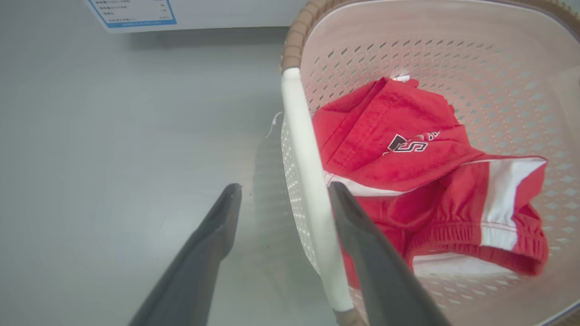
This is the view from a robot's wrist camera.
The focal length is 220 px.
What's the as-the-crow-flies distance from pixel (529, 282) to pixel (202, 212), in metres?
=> 0.284 m
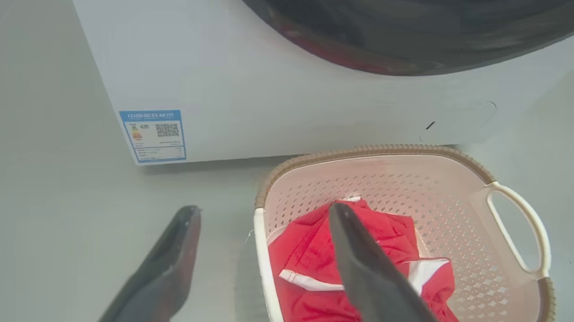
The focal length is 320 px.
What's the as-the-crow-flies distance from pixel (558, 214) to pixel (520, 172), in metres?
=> 0.094 m
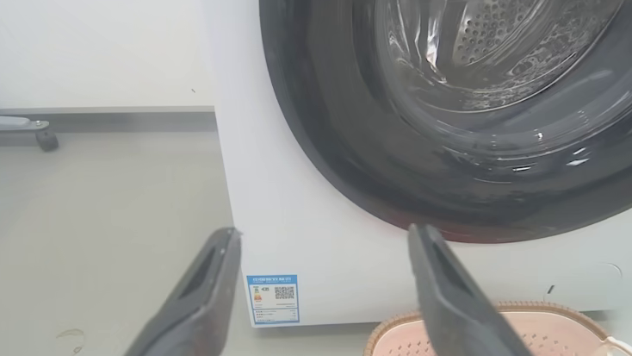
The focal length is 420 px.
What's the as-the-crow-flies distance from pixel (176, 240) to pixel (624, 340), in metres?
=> 0.781 m
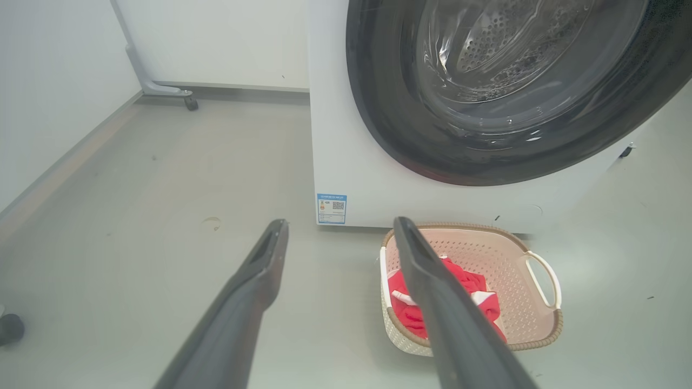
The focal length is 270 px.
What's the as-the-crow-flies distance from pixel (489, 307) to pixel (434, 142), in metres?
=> 0.297 m
